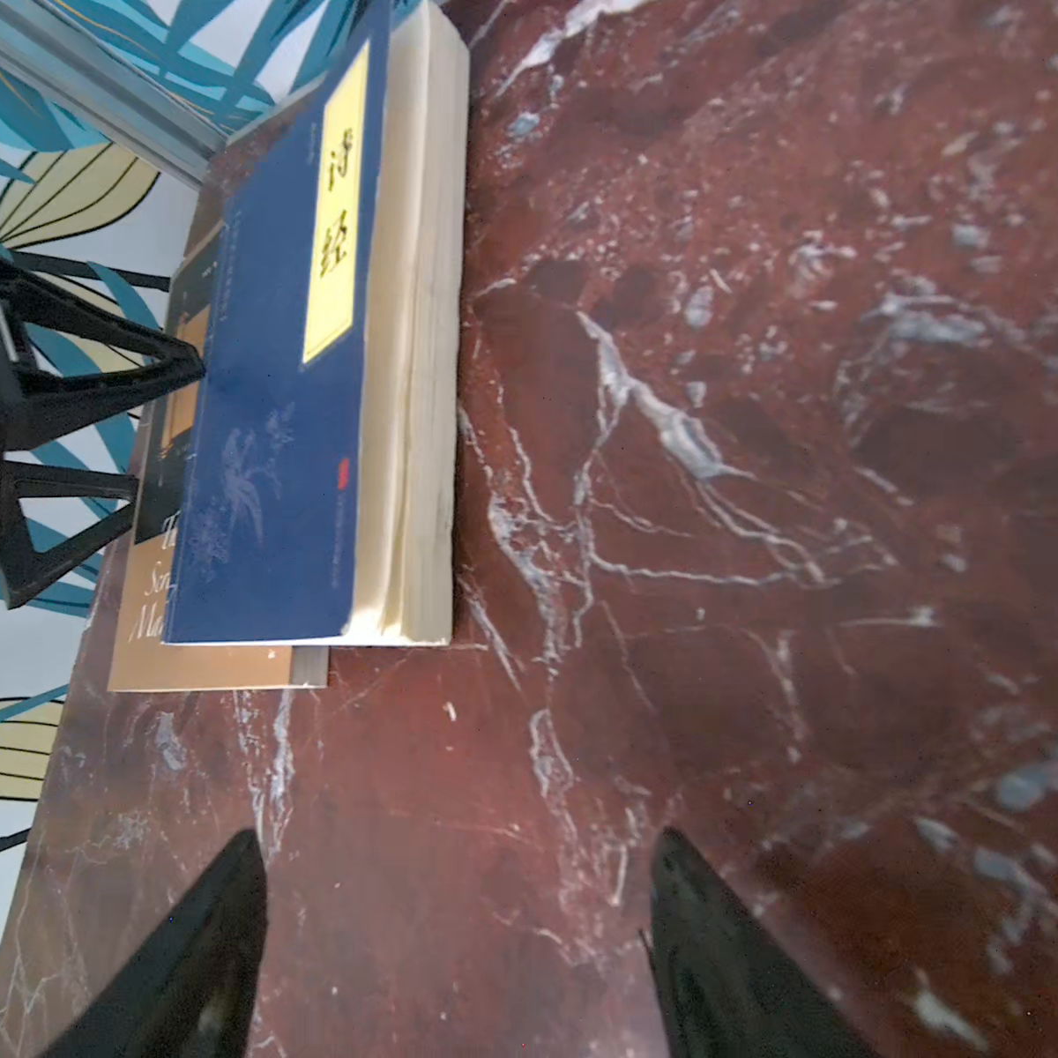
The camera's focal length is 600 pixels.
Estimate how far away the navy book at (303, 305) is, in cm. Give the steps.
Physical size ≈ 18.4 cm
Edge pixels: (255, 641), (338, 61)
Size in pixels = sqrt((338 - 255)^2 + (641 - 61)^2) = 586 px
Distance from the camera = focal length * physical size / size in pixels = 600 * 18.4 / 586 = 18.8 cm
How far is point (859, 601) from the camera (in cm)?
10.2
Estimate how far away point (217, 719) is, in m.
0.232
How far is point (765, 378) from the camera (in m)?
0.120
